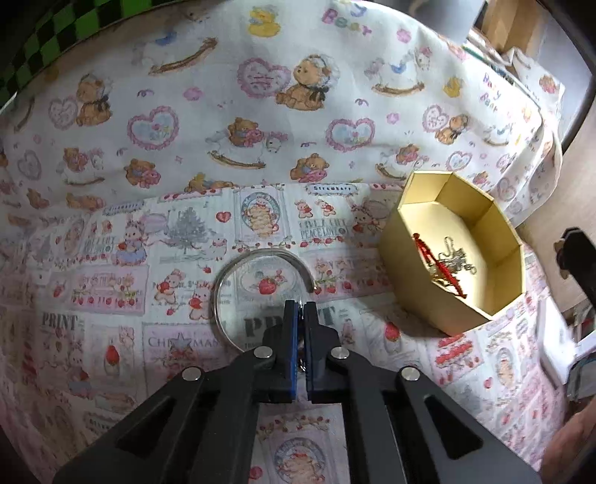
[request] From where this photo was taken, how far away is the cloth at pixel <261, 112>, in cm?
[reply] Its depth is about 11.9 centimeters.
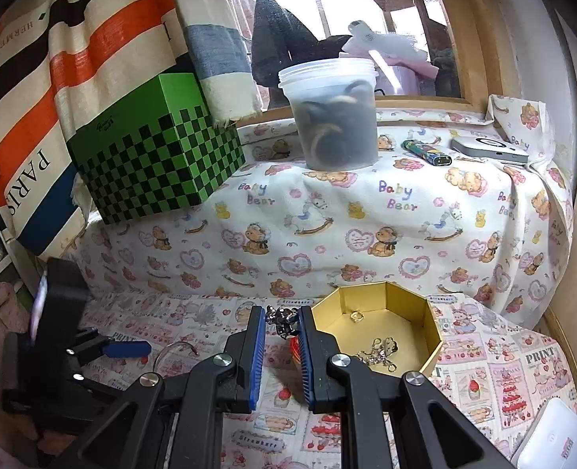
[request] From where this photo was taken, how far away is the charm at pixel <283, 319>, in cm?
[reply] Its depth is about 12.4 centimeters.
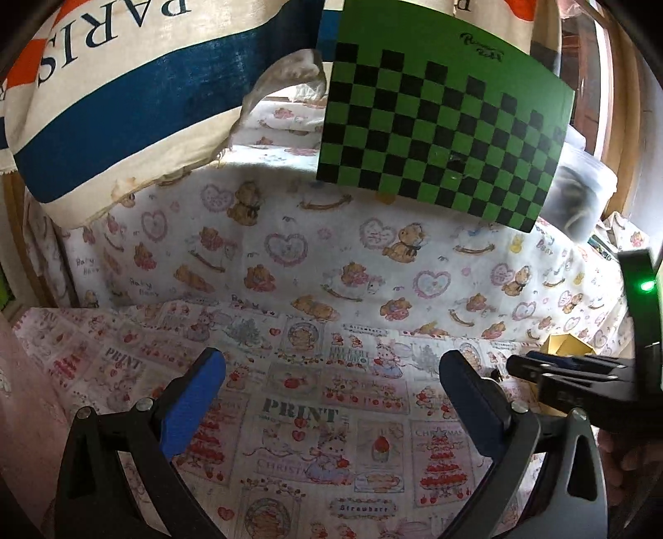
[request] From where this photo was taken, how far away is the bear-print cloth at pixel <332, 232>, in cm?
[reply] Its depth is about 19.6 centimeters.
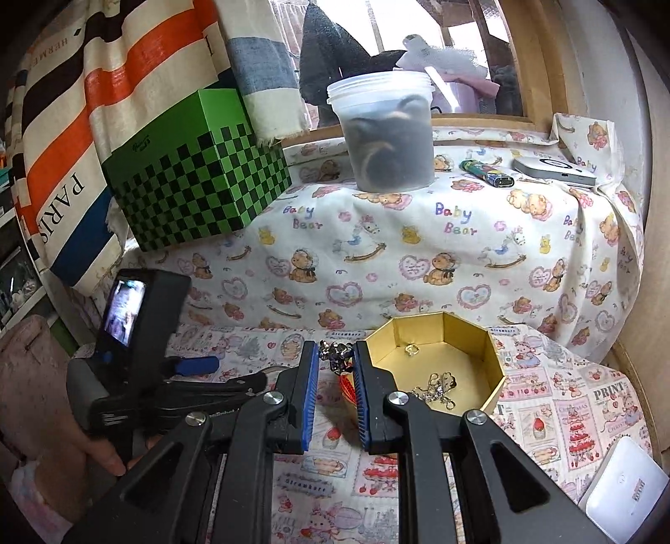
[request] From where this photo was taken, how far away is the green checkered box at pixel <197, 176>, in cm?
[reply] Its depth is about 18.7 centimeters.
